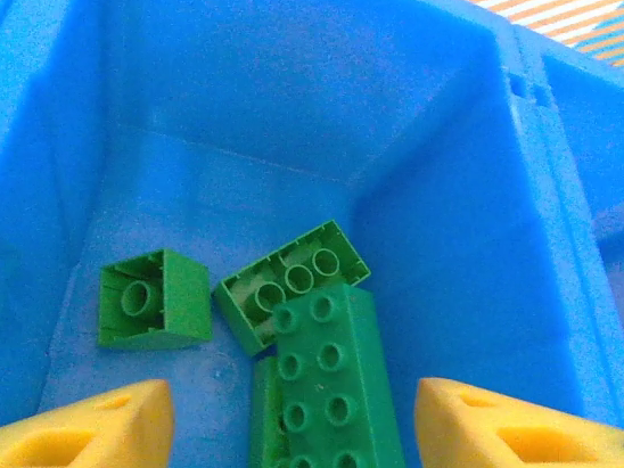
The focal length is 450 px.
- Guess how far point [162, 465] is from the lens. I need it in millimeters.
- Roughly 86 mm.
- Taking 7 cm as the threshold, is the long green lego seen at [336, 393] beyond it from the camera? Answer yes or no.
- Yes.
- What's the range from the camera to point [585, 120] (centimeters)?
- 20.3 cm from the camera.
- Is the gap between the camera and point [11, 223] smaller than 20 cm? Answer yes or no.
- Yes.
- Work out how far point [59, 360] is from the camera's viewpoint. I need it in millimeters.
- Approximately 156 mm.
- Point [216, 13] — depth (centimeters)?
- 14.9 cm, roughly.
